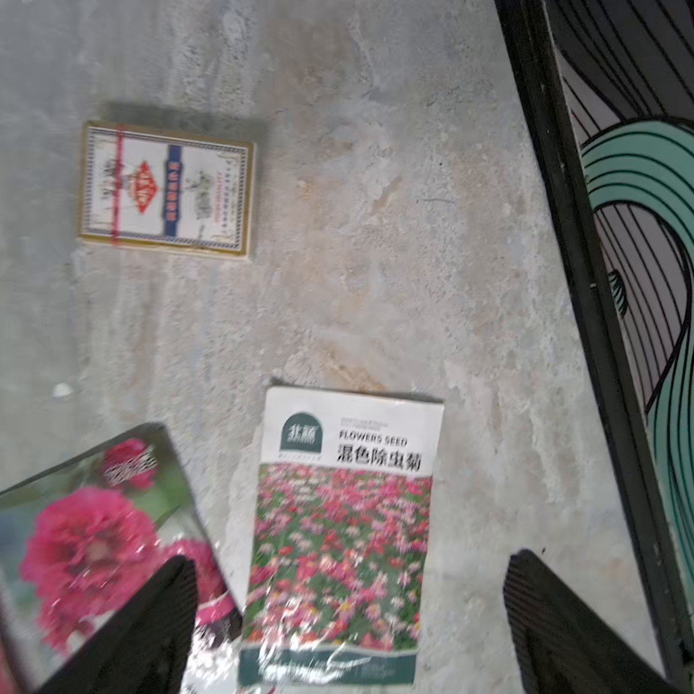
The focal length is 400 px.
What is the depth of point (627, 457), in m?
0.287
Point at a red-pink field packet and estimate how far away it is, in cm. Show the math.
Pixel: (342, 535)
Edge pixels: (254, 533), (426, 551)
Size in pixels = sqrt((426 - 254)^2 + (551 - 533)^2) = 173 px
True size: about 11.4 cm
Depth = focal length * true size / size in pixels = 400 * 11.4 / 173 = 26.4 cm
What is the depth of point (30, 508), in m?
0.228
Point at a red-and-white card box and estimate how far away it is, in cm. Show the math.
Pixel: (168, 189)
Edge pixels: (82, 180), (250, 198)
Size in pixels = sqrt((250 - 82)^2 + (198 - 180)^2) = 169 px
True size: about 8.9 cm
Depth = focal length * true size / size in pixels = 400 * 8.9 / 169 = 21.1 cm
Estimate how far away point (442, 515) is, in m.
0.264
